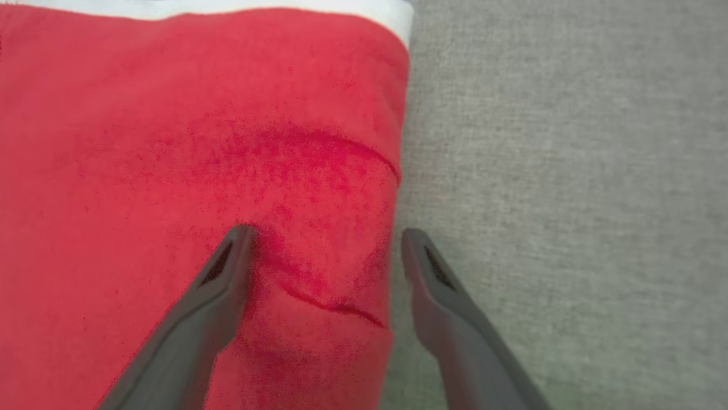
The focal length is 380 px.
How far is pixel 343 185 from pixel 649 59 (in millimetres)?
109

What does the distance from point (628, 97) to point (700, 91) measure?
20 mm

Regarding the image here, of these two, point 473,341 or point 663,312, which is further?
point 663,312

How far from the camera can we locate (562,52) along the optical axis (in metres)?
0.134

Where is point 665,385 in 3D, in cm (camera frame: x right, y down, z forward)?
(7.9, 4.8, 10.2)

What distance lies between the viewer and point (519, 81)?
0.435 ft

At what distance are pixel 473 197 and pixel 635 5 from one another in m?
0.088

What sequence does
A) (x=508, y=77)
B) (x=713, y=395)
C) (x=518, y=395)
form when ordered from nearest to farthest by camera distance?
1. (x=518, y=395)
2. (x=713, y=395)
3. (x=508, y=77)

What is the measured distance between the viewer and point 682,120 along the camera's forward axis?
0.121 meters

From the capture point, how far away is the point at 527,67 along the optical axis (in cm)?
13.4

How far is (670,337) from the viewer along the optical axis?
0.344 ft

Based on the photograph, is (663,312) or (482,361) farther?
(663,312)

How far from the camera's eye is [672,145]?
0.119 metres

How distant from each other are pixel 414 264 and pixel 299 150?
0.144 ft

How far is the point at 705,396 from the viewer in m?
0.100

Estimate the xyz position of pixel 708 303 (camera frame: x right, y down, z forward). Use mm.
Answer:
(93, 27, 106)

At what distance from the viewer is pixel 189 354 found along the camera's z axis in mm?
65
